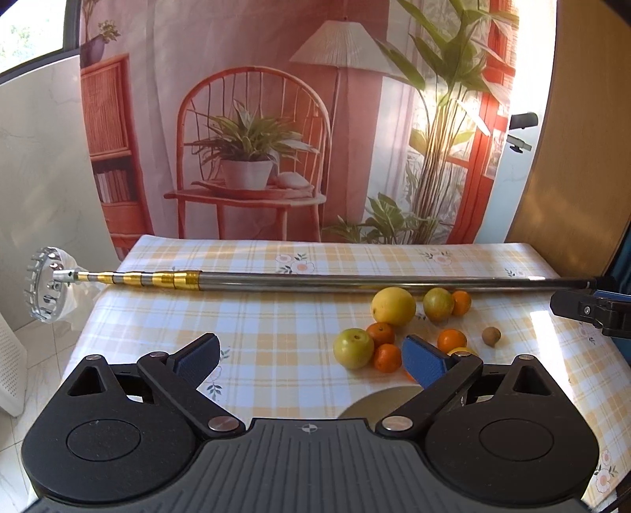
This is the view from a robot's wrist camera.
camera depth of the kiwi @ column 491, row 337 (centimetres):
35.0
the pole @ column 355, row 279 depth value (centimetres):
42.3
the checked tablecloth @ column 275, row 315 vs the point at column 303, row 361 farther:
checked tablecloth @ column 275, row 315
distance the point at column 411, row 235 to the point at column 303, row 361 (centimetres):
64.8
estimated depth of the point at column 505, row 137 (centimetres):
64.9
